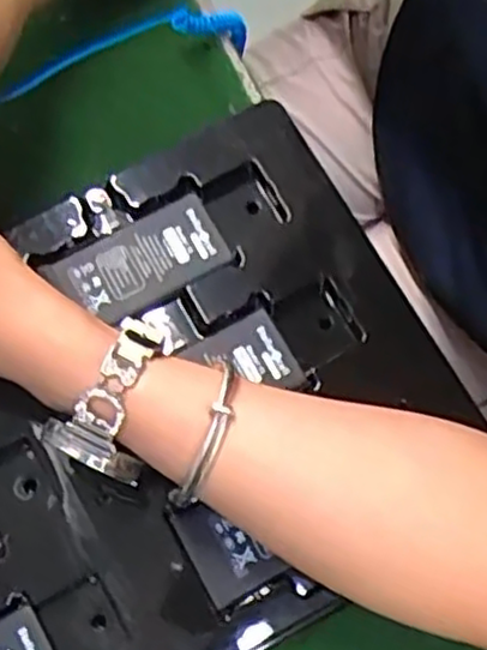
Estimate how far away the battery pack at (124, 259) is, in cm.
39.8
